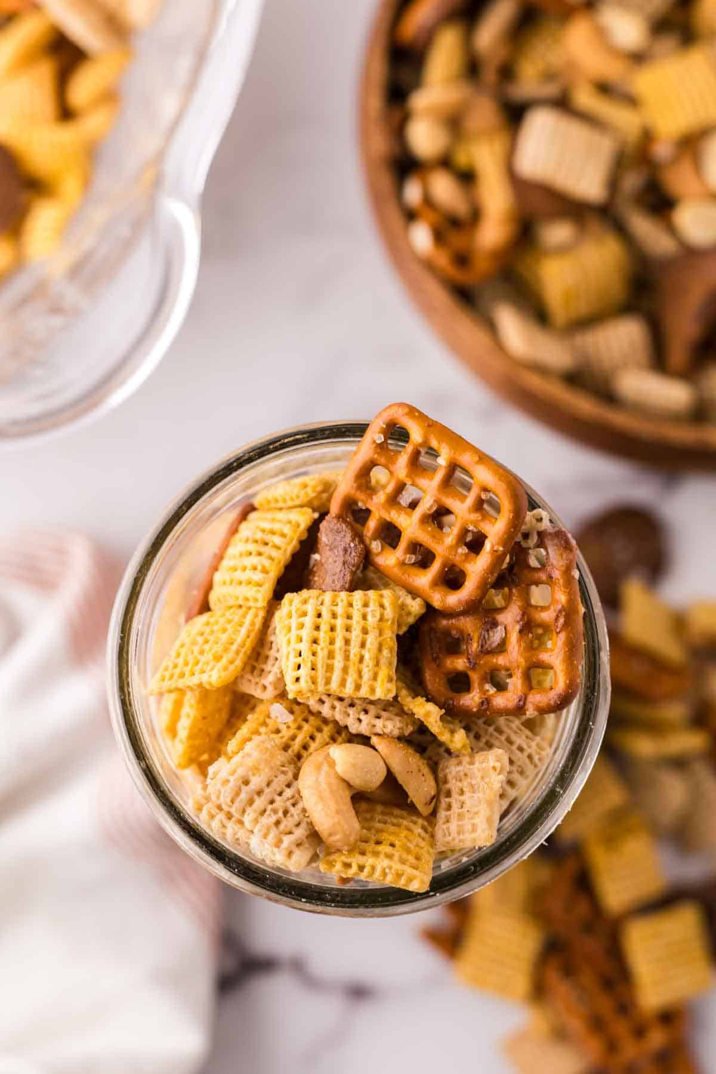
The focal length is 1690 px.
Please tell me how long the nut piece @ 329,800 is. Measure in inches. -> about 0.7 inches
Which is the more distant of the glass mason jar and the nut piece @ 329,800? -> the glass mason jar
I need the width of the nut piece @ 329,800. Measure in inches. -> about 0.3 inches
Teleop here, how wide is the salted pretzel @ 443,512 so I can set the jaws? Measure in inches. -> about 1.3 inches
